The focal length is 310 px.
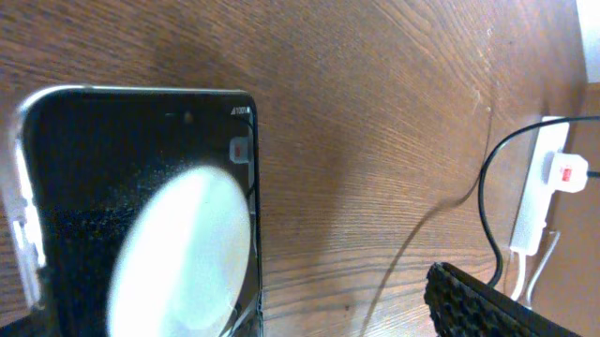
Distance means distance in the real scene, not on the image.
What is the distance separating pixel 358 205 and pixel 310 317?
64 millimetres

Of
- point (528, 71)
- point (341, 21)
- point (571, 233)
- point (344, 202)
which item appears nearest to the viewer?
point (341, 21)

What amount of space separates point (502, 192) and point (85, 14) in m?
0.423

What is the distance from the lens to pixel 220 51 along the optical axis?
10.2 centimetres

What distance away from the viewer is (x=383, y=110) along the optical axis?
17.1cm

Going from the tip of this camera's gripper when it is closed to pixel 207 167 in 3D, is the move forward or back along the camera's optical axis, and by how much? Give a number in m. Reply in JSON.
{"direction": "back", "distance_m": 0.019}

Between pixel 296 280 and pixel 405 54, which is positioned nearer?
pixel 296 280

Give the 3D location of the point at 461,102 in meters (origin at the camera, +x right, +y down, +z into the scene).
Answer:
(0.129, -0.053, 0.242)

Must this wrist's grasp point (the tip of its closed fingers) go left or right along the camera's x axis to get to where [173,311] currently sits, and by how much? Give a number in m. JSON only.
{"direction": "left", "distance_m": 0.031}

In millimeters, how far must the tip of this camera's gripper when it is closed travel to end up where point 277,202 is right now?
40

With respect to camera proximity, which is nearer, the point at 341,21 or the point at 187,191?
the point at 187,191

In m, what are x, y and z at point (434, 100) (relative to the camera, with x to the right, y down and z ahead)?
(0.092, -0.047, 0.209)

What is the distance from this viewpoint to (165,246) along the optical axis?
73mm

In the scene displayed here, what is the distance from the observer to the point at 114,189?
0.064 m

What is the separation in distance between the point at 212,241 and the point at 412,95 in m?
0.157

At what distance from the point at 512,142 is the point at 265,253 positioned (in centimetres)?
35.9

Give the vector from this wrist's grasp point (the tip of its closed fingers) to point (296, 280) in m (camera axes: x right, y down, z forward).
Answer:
(-0.001, 0.020, 0.050)

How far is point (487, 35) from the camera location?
0.833 feet

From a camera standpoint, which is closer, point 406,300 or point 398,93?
point 398,93

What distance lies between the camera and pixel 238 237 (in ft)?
0.287

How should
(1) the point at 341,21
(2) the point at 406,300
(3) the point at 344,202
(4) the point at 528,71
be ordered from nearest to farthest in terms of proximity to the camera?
(1) the point at 341,21 → (3) the point at 344,202 → (2) the point at 406,300 → (4) the point at 528,71

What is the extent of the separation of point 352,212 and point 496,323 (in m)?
0.101

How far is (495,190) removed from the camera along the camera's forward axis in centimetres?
34.4

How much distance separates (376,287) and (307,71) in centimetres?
14.6

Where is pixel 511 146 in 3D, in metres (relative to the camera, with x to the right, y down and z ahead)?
(0.251, -0.027, 0.359)

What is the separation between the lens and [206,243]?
8.1 cm

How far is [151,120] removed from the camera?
66mm
